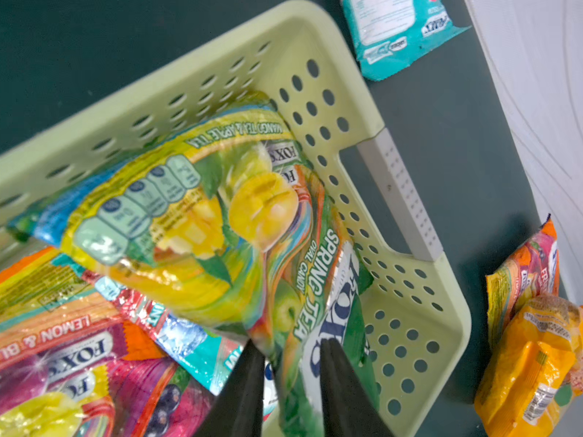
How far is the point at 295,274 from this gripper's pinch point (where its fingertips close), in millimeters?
37

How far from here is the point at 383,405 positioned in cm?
17.0

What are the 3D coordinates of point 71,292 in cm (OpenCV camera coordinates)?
(-11.4, 3.6, 12.5)

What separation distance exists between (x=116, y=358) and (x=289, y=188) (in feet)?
0.41

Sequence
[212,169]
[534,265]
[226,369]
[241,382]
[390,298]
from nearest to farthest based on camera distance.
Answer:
1. [241,382]
2. [212,169]
3. [226,369]
4. [390,298]
5. [534,265]

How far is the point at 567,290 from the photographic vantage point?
0.45 meters

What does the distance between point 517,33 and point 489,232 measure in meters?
0.23

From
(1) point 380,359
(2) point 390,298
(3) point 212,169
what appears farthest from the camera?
(2) point 390,298

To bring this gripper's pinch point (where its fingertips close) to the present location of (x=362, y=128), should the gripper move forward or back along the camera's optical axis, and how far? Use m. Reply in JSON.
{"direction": "forward", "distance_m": 0.028}

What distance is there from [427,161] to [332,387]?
0.26 m

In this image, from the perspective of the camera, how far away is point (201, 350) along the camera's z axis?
0.14 metres

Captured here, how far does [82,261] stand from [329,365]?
0.09m

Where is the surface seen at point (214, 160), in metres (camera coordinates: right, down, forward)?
(-0.033, -0.024, 0.105)

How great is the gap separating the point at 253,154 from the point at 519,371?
1.206ft

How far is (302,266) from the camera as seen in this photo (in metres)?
0.13

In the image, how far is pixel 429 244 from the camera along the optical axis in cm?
14.4

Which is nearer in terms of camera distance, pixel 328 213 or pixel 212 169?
pixel 212 169

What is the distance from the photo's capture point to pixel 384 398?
0.17 meters

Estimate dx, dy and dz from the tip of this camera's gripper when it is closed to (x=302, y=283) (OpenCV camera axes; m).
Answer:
(0.007, -0.018, 0.031)

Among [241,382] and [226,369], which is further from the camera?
[226,369]

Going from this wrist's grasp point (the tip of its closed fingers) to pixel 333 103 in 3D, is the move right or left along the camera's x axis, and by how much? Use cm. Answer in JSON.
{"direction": "right", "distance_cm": 2.3}

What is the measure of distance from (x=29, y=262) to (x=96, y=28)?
0.411 feet

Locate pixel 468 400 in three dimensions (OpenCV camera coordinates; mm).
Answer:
(231, 222, 328)

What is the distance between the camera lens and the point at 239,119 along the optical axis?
0.12m

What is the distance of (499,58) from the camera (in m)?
0.31

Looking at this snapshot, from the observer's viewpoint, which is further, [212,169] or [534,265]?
[534,265]

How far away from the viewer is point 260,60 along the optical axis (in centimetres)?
11.4
